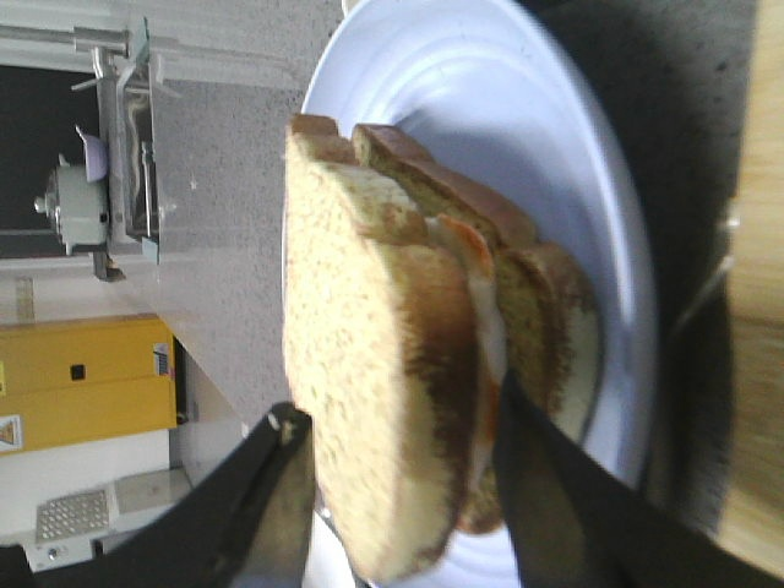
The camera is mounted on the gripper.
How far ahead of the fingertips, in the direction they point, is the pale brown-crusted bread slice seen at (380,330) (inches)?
0.8
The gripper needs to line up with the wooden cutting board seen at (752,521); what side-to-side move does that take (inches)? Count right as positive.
2.7
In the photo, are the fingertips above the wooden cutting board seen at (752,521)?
yes
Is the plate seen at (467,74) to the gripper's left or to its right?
right
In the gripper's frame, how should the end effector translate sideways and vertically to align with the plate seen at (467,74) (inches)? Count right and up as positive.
(0.9, 2.5)
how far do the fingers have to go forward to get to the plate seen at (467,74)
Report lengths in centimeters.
11.3
